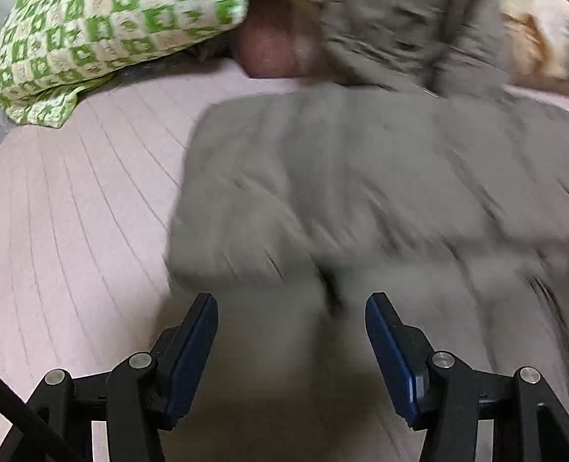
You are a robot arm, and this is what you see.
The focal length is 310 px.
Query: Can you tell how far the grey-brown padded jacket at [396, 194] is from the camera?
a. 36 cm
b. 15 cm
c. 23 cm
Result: b
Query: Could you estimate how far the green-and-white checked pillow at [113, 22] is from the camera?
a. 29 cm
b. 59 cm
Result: a
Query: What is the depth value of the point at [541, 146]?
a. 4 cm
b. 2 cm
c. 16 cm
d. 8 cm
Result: c
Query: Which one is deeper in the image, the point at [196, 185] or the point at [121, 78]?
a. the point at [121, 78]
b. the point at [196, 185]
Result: a
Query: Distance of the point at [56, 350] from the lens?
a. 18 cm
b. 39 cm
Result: a
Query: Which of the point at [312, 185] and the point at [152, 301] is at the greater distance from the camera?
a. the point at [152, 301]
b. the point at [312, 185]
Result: a
